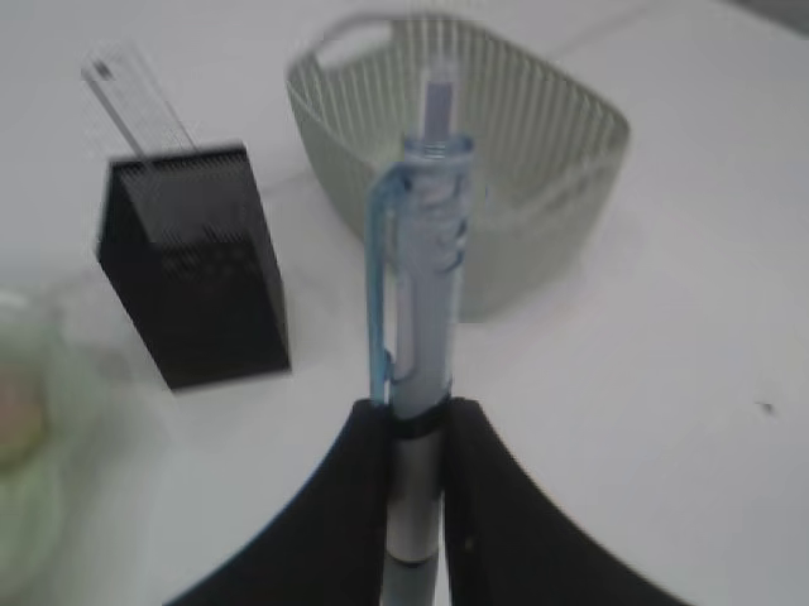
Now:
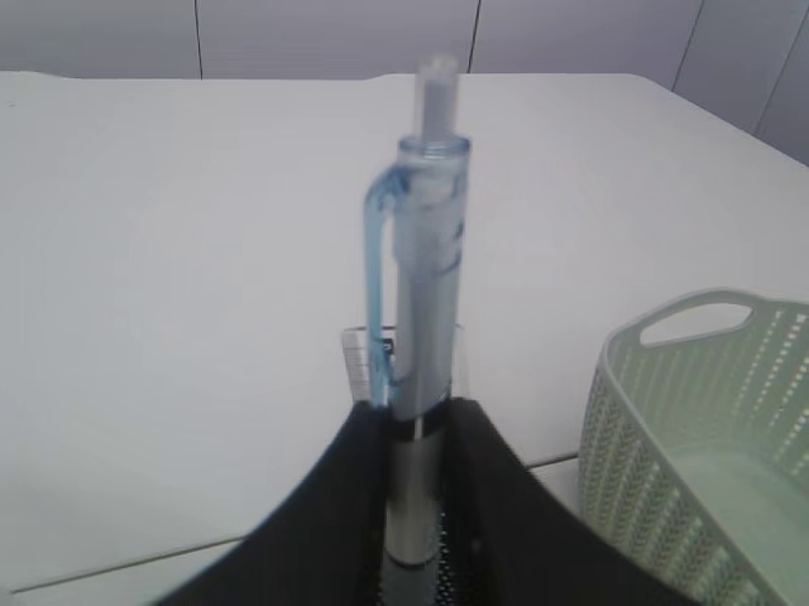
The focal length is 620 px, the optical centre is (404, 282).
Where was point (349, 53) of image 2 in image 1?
out of view
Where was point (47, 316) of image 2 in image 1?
out of view
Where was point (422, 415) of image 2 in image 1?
moved
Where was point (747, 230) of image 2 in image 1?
out of view
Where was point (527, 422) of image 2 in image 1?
[289, 150]
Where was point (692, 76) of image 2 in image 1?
out of view
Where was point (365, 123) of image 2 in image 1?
out of view
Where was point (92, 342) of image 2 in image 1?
out of view
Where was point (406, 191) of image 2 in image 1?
moved
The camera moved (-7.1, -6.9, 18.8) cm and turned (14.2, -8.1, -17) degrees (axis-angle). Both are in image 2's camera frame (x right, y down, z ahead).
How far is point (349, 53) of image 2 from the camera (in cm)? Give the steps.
Match in image 1: out of view, so can't triangulate
Depth ≈ 89.1 cm
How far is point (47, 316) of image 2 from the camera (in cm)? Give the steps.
Match in image 1: out of view, so can't triangulate
Depth ≈ 36.1 cm
